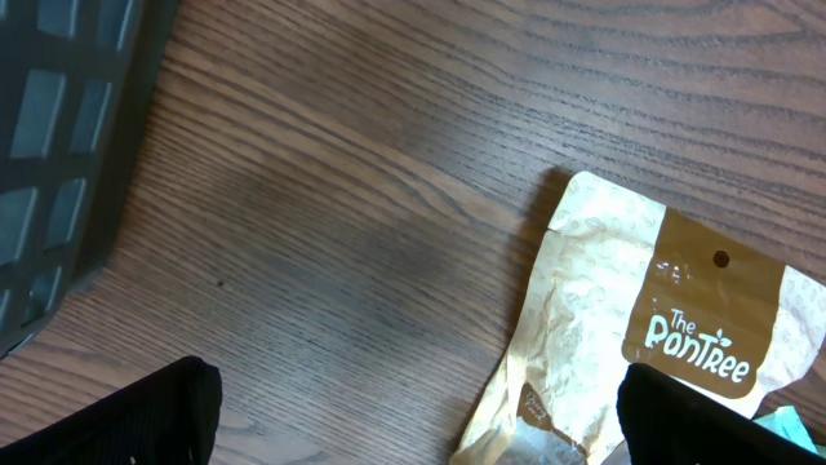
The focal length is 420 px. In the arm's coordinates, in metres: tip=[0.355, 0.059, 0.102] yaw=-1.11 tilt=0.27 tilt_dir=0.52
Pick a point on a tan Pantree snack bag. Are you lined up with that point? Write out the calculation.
Tan Pantree snack bag: pixel (654, 295)
Where the gripper would land: (416, 260)
Gap right in the picture: about 0.099 m
Gap up in the picture: about -0.005 m
Picture right, in the arm's axes = (cos(yaw), sin(yaw)) = (cos(-1.11), sin(-1.11)) = (0.445, -0.896)
Picture up, in the arm's axes = (-sin(yaw), cos(yaw)) = (0.896, 0.445)
Move = gap right * picture right + gap up * picture up = 0.099 * (0.445, -0.896) + (-0.005) * (0.896, 0.445) = (0.040, -0.091) m
Goal = tip + move = (0.355, 0.059) + (0.040, -0.091) = (0.395, -0.032) m
Distance to move = sqrt(0.040^2 + (-0.091)^2) = 0.099 m
Lined up (within 0.02 m)? 0.099 >= 0.02, so no
